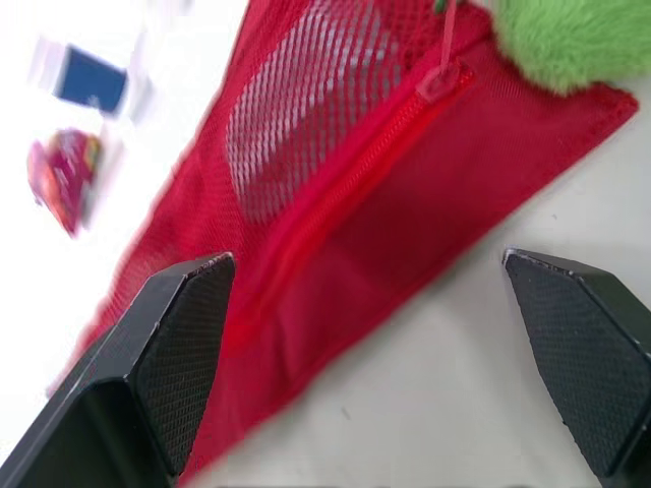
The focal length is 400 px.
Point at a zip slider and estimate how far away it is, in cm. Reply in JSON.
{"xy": [437, 83], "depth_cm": 9.7}
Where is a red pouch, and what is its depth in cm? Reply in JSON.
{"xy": [349, 165], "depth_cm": 10.6}
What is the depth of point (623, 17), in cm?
8.6
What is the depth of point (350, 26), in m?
0.125
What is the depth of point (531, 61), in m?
0.090
